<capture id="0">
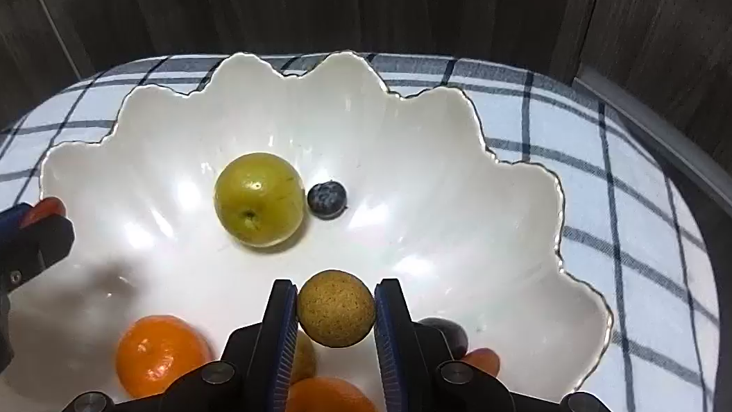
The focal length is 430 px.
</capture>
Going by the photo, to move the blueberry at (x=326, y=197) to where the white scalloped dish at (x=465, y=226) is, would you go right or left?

Right.

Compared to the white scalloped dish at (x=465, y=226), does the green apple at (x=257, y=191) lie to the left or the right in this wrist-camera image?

Left.

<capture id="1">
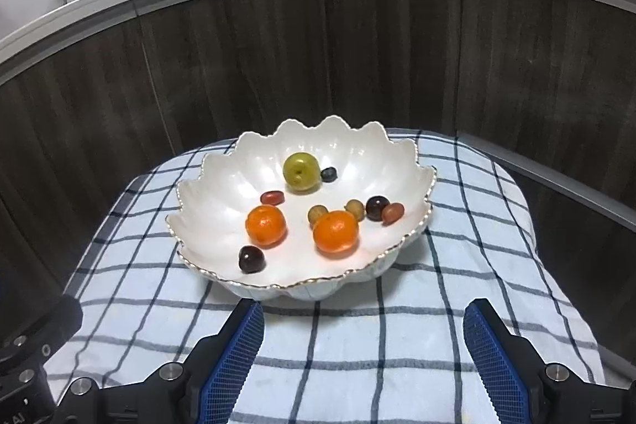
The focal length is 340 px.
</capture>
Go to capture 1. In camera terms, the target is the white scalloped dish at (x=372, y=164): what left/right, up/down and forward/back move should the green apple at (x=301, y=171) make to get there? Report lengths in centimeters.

Right: 9 cm / up: 1 cm / forward: 2 cm.

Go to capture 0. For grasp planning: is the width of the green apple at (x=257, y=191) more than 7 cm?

Nope.

